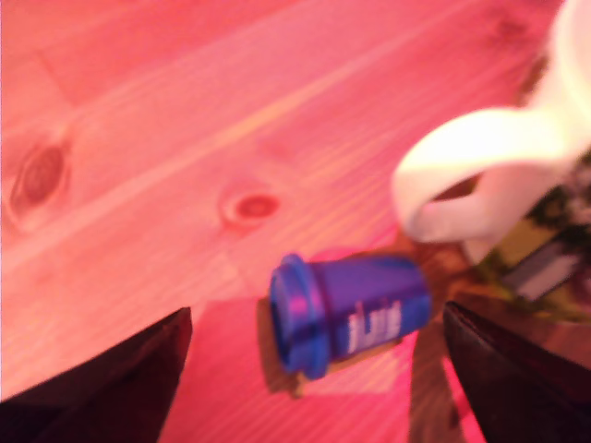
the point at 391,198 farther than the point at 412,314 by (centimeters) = 4.3
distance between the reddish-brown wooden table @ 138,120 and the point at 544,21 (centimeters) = 20.1
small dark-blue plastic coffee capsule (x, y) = 346,308
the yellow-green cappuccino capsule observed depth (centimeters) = Not found
